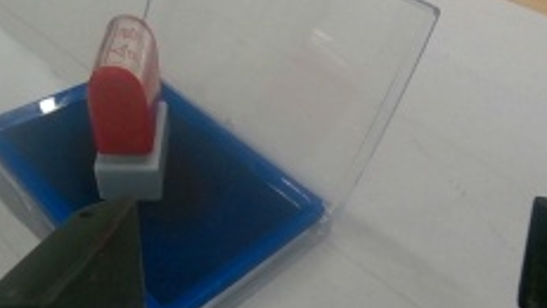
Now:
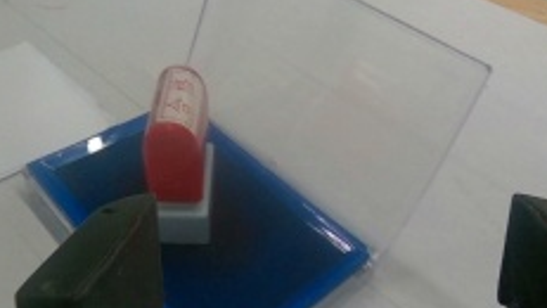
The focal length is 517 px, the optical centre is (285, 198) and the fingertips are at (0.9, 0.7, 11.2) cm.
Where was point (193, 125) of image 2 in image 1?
[140, 72]
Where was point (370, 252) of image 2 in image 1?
[325, 207]
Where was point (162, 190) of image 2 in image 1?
[108, 141]
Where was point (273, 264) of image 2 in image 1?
[226, 218]
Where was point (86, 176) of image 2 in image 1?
[36, 137]
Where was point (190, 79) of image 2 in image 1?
[138, 29]
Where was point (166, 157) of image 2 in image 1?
[111, 104]
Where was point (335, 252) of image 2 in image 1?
[289, 207]
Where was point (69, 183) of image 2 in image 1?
[19, 145]
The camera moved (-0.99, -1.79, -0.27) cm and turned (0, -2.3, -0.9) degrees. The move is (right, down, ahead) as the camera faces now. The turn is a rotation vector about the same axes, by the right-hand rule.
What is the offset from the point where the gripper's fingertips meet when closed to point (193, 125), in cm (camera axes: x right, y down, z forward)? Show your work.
Match in image 1: (140, 72)
Lens distortion: small
Without the rotation = (140, 72) rotated by (0, 2.3, 0.9) degrees = (164, 71)
Parallax in y = 71 - 125 = -54 px
Pixels from centre = 71 - 198 = -127 px
Depth = (focal length * move down - pixels from centre * move ahead) / parallax = (517 * (-1.79) - (-127) * (-0.27)) / (-54) = (-925.43 - 34.29) / (-54) = -959.72 / (-54) = 17.8 cm
Right of the camera = (x - centre x) * depth / focal length = (193 - 285) * 17.8 / 517 = -3.2 cm
Down from the camera = (y - centre y) * depth / focal length = (125 - 198) * 17.8 / 517 = -2.5 cm
Offset = (right, down, depth) - fingertips = (-3.2, -2.5, 17.8) - (0.9, 0.7, 11.2) = (-4.1, -3.2, 6.6) cm
Between the fingers? no
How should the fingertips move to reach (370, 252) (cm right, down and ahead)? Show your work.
Match in image 1: (325, 207)
Lens distortion: small
Without the rotation = (325, 207) rotated by (0, 2.3, 0.9) degrees = (346, 208)
Parallax in y = 208 - 252 = -44 px
Pixels from centre = 208 - 198 = 10 px
Depth = (focal length * move down - pixels from centre * move ahead) / parallax = (517 * (-1.79) - 10 * (-0.27)) / (-44) = (-925.43 - (-2.7)) / (-44) = -922.73 / (-44) = 21.0 cm
Right of the camera = (x - centre x) * depth / focal length = (370 - 285) * 21.0 / 517 = 3.5 cm
Down from the camera = (y - centre y) * depth / focal length = (252 - 198) * 21.0 / 517 = 2.2 cm
Offset = (right, down, depth) - fingertips = (3.5, 2.2, 21.0) - (0.9, 0.7, 11.2) = (2.6, 1.5, 9.8) cm
Between the fingers? no
